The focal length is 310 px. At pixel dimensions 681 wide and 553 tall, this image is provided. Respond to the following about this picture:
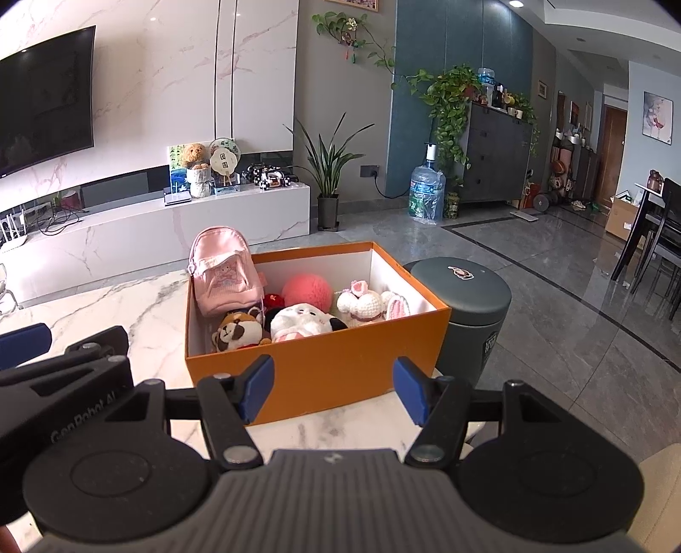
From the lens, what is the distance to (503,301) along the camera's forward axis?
2.072ft

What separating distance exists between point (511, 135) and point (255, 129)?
7.688 ft

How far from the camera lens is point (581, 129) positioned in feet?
12.680

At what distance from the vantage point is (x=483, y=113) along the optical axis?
2.172 meters

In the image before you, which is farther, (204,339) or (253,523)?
(204,339)

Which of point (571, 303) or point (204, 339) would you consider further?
point (571, 303)

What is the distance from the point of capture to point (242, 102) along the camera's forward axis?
5.303 ft

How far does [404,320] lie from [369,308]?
0.105m

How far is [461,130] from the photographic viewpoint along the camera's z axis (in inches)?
86.62

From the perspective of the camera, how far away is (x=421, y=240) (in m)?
2.021

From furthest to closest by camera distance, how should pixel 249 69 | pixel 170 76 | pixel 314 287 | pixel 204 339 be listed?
pixel 249 69 > pixel 170 76 > pixel 314 287 > pixel 204 339

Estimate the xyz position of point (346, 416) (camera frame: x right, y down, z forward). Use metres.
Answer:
(0.014, 0.158, 0.367)

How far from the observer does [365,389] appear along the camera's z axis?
379 mm

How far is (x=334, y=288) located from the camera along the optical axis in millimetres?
554

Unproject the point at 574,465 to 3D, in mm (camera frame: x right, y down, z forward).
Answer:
(48, 36, 42)

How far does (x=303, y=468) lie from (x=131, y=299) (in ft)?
2.135

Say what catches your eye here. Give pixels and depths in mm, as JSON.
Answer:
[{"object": "crocheted bunny", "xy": [365, 304], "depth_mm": 445}, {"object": "white plush", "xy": [297, 320], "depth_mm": 372}, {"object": "potted plant", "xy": [327, 187], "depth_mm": 1959}, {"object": "coral ball", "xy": [307, 290], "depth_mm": 479}, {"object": "marble table", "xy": [141, 306], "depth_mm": 536}, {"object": "small pink backpack", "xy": [224, 272], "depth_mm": 421}]

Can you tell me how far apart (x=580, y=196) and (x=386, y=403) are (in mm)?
5852
